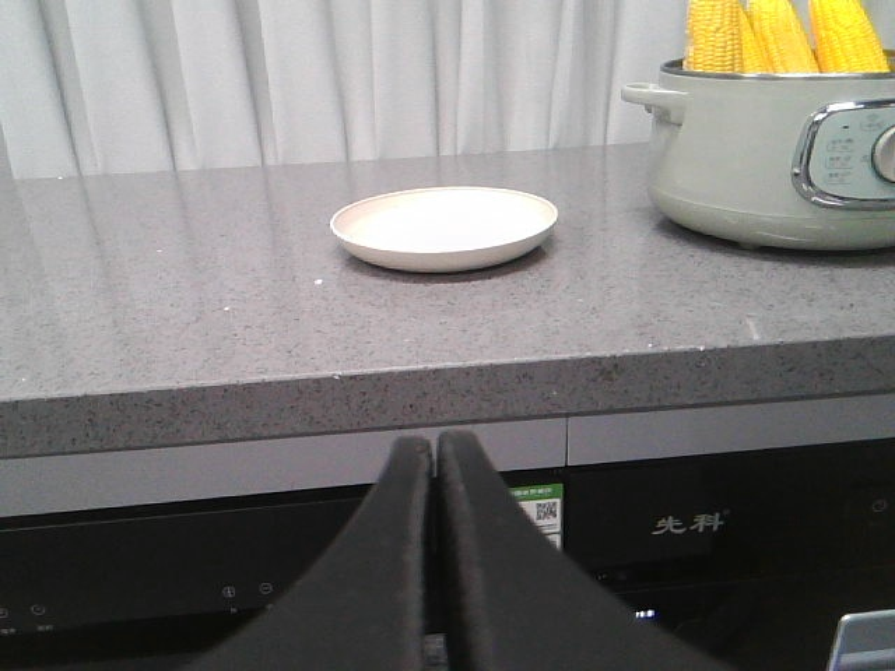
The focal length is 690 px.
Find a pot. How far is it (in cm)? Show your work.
Position in the image: (765, 160)
Edge pixels: (754, 245), (764, 74)
Span in the image = sqrt((764 - 754)^2 + (245 - 74)^2) = 171 px
True span ≈ 12.6 cm
Depth = focal length * true span / span in the image = 690 * 12.6 / 171 = 50.8 cm
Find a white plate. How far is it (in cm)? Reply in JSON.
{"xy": [442, 229], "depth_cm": 63.9}
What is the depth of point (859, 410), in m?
0.450
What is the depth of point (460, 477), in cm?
9.9
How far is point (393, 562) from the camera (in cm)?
7.8
